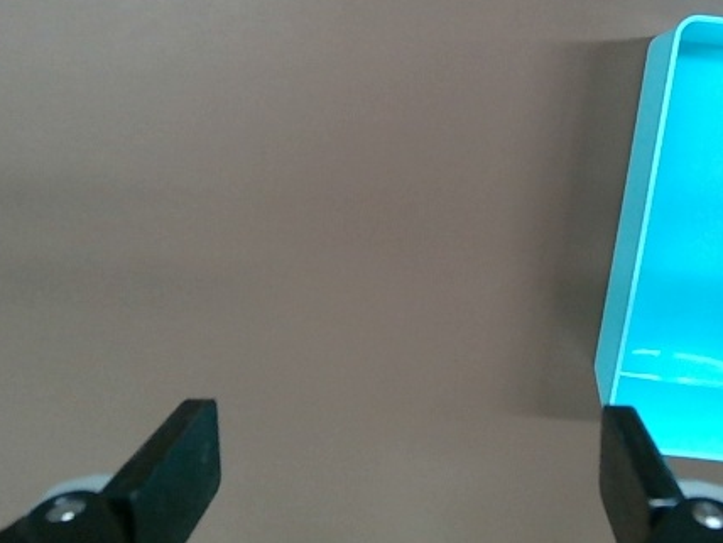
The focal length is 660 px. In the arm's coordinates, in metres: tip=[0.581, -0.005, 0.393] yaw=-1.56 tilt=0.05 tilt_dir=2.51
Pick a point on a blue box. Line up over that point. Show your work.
Blue box: at (630, 279)
Spot straight below the gripper: (456, 176)
Error right in the picture: about 0.127 m
Error up in the picture: about -0.061 m
Picture right, in the arm's axes = (cos(yaw), sin(yaw)) = (cos(-1.56), sin(-1.56)) = (0.011, -1.000)
Picture up, in the arm's axes = (-sin(yaw), cos(yaw)) = (1.000, 0.011)
Move = error right * picture right + error up * picture up = 0.127 * (0.011, -1.000) + (-0.061) * (1.000, 0.011) = (-0.060, -0.128) m
Target = tip + move = (0.581, -0.005) + (-0.060, -0.128) = (0.521, -0.133) m
Distance to move = sqrt((-0.060)^2 + (-0.128)^2) = 0.141 m
Lined up before the move (within 0.02 m)? 0.141 >= 0.02, so no
